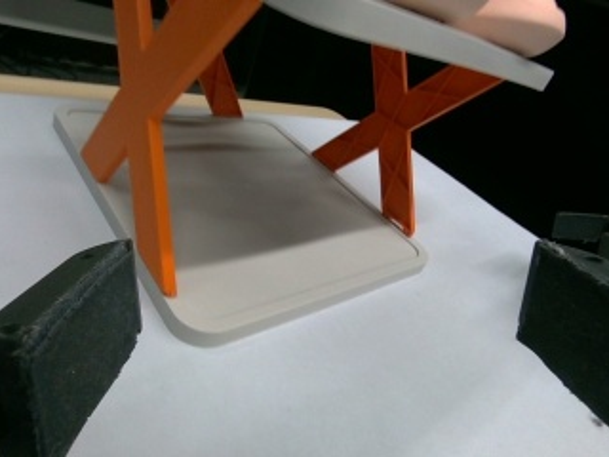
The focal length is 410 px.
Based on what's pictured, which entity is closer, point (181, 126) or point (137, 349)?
point (137, 349)

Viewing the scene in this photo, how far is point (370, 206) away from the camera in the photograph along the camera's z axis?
0.402 meters

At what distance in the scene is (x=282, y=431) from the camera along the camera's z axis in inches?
7.63

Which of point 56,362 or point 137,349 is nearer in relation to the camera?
point 56,362

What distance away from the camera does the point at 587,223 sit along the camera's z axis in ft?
1.263

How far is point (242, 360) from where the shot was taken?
0.217 metres

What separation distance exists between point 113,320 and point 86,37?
2.135 metres

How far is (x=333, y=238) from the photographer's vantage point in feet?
1.095

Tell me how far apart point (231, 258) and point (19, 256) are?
0.117 m

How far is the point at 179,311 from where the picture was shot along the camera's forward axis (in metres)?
0.214

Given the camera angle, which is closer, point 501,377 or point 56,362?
point 56,362

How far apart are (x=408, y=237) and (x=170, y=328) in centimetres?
23.9

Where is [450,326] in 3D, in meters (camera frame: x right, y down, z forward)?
(0.109, 0.074, 0.313)

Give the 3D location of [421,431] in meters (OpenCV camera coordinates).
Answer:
(0.063, 0.110, 0.225)

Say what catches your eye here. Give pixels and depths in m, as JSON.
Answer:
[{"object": "rack", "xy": [271, 237], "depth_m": 0.302}]

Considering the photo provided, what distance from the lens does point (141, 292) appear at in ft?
0.751

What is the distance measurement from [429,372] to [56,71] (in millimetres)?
2268

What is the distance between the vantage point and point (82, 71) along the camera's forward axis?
205.3 centimetres
